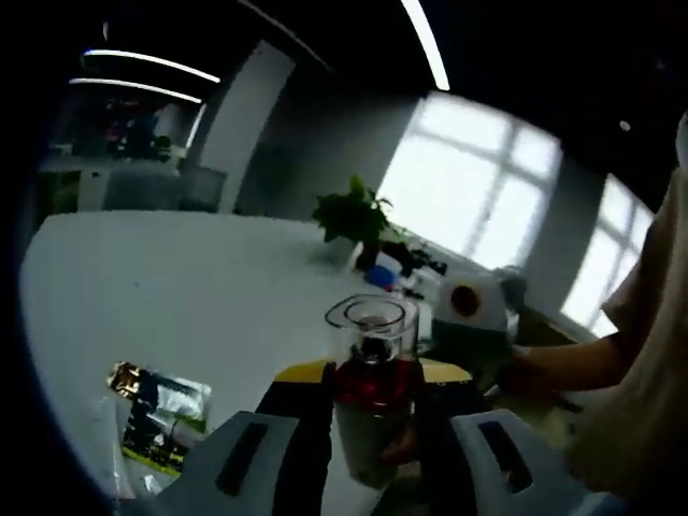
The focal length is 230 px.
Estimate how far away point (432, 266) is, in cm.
148.2
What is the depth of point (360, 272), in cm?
102.3
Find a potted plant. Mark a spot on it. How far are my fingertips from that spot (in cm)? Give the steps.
Where the fingertips would meet: at (362, 352), depth: about 12.4 cm
Potted plant: at (352, 217), depth: about 96.6 cm
Ahead = object depth - fingertip depth = 96.6 - 12.4 = 84.2 cm
Right of the fingertips: about -6.0 cm
Down from the fingertips: about -25.2 cm
Total distance = sqrt(ahead^2 + right^2 + down^2) = sqrt(84.2^2 + (-6.0)^2 + (-25.2)^2) = 88.1 cm
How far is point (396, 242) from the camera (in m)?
1.26
